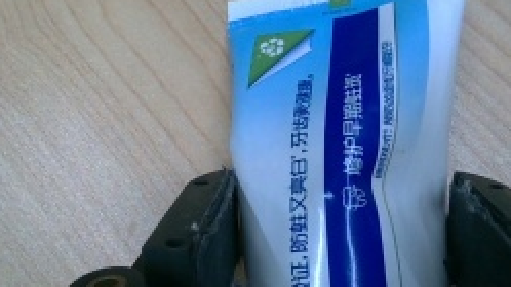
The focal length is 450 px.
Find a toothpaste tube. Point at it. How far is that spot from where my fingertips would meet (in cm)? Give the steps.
Where the fingertips would meet: pixel (342, 216), depth: about 11.2 cm
Toothpaste tube: pixel (341, 48), depth: about 9.8 cm
Ahead = object depth - fingertip depth = 9.8 - 11.2 = -1.4 cm
Right of the fingertips: about -0.1 cm
Down from the fingertips: about -3.8 cm
Total distance = sqrt(ahead^2 + right^2 + down^2) = sqrt((-1.4)^2 + (-0.1)^2 + (-3.8)^2) = 4.1 cm
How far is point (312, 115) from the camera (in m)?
0.09
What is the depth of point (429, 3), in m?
0.10
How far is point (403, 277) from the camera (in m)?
0.08
